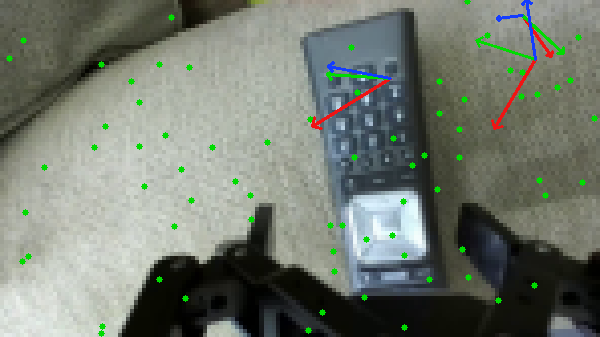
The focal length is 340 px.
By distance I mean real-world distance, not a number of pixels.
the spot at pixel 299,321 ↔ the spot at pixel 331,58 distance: 113 mm
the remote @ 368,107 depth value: 153 mm
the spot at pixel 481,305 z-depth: 90 mm
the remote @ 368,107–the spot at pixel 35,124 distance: 256 mm
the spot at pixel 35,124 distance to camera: 261 mm
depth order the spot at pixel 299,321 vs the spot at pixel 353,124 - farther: the spot at pixel 353,124
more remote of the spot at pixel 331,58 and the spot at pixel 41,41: the spot at pixel 41,41
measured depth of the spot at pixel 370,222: 162 mm
